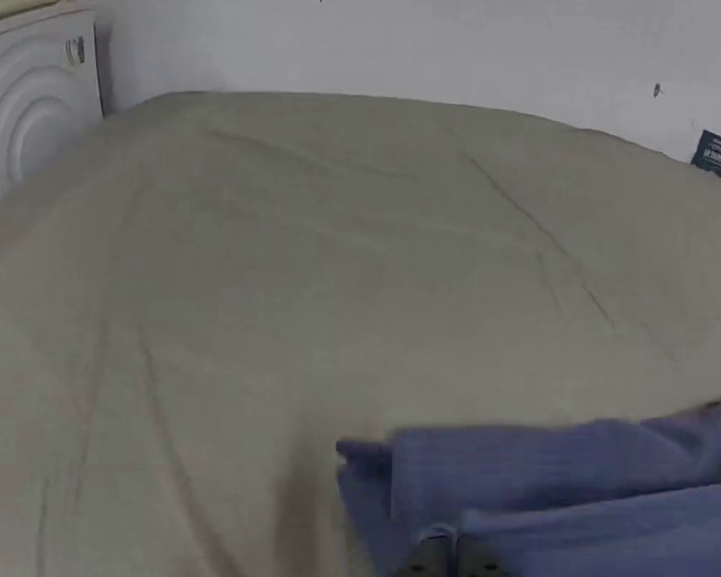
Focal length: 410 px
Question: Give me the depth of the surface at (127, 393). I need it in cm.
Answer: approximately 23.0 cm

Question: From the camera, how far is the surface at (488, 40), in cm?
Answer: approximately 94.1 cm

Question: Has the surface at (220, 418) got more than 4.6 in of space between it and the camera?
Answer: yep

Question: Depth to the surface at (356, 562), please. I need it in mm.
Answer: approximately 152 mm

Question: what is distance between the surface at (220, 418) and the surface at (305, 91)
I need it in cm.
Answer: approximately 106.7 cm

